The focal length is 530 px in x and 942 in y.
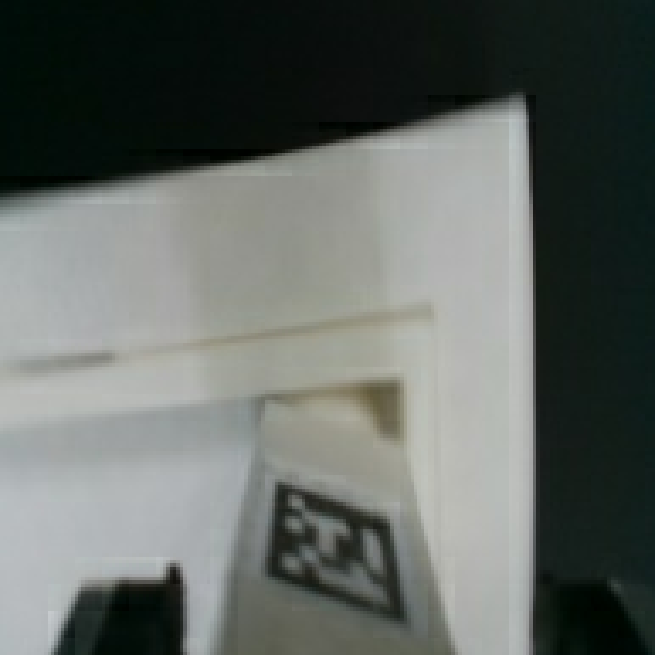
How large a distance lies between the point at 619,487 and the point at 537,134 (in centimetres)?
5.8

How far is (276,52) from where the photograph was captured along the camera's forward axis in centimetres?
13.3

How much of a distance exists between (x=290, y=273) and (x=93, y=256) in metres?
0.041

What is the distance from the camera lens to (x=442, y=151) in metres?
0.108

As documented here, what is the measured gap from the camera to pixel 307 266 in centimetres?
11.1

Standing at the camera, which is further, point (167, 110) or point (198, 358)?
point (167, 110)

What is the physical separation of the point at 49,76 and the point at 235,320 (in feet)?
0.214

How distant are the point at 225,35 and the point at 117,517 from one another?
3.05 inches

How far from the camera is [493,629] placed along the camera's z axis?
0.391 feet

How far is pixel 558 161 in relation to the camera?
0.441 feet

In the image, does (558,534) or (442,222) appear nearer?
(442,222)

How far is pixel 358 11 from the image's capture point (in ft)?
0.432

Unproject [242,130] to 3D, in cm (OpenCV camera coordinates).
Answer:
(-2.1, -2.8, 13.5)

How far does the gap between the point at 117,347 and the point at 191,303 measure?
0.017 metres

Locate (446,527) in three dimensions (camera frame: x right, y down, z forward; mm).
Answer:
(26, 25, 117)

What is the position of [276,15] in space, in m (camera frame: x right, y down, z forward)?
(-0.013, -0.043, 0.132)

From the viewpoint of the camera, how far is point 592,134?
0.133 m

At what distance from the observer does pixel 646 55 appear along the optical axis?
13.1cm

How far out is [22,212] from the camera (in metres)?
0.112
